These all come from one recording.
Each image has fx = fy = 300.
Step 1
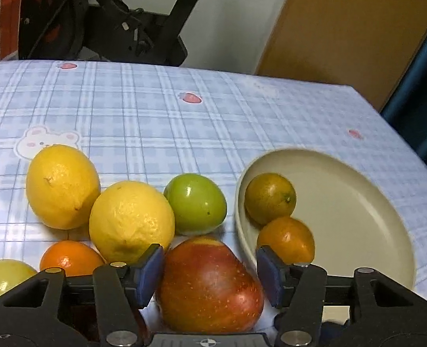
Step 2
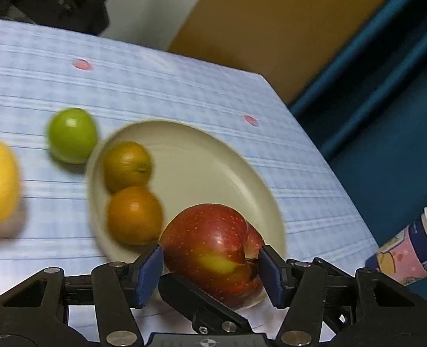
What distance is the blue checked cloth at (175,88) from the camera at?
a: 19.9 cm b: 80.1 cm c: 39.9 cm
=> c
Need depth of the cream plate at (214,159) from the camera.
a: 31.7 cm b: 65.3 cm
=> a
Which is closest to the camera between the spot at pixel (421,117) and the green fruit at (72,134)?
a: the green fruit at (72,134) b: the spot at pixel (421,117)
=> a
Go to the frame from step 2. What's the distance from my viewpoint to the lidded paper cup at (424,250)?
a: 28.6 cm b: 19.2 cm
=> a
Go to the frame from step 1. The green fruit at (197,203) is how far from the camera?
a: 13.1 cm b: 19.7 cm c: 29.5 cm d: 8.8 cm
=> b
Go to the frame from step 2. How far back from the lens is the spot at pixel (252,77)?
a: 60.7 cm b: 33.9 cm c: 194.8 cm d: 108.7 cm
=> a
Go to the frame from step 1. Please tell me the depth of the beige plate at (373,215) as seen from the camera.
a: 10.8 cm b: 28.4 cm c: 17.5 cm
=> b
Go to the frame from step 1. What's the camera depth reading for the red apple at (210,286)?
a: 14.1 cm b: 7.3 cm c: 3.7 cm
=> a
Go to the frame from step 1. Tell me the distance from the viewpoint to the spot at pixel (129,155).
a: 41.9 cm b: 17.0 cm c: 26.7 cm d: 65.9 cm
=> c
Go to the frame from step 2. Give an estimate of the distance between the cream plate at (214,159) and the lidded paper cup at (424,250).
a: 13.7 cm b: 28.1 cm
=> b
